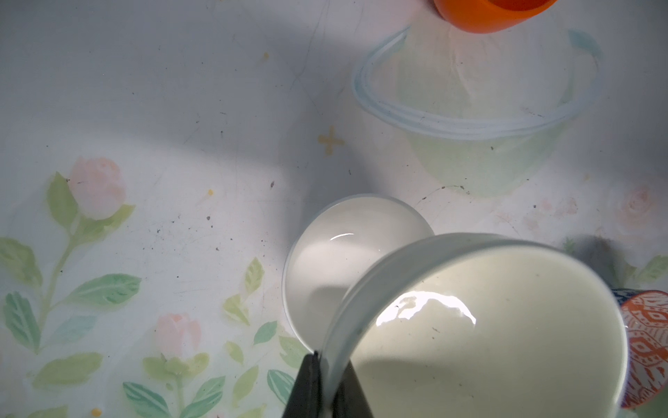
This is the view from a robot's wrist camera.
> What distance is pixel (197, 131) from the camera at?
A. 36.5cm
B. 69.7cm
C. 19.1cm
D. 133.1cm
C
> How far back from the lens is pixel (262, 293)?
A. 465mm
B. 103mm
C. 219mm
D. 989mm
C
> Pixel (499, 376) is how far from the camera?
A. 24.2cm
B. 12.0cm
B
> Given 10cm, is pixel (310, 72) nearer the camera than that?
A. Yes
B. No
B
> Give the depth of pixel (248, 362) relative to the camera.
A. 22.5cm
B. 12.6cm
A
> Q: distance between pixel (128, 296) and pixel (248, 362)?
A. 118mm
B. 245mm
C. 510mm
A
